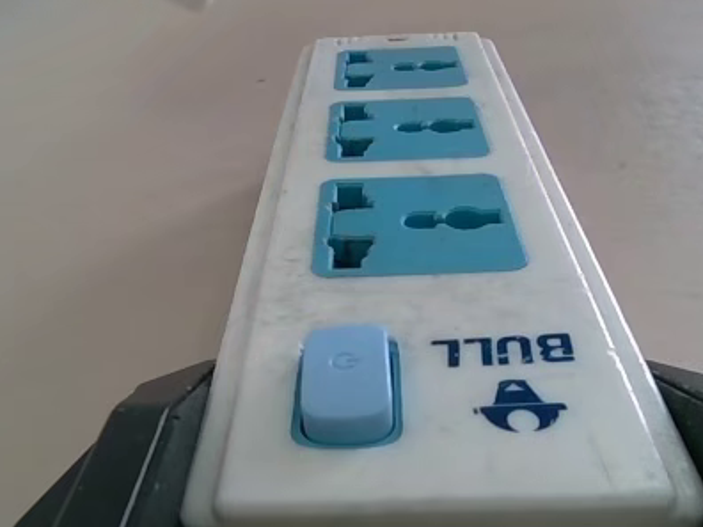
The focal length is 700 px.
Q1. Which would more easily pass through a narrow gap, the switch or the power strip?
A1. the switch

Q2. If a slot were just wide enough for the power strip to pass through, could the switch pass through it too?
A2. yes

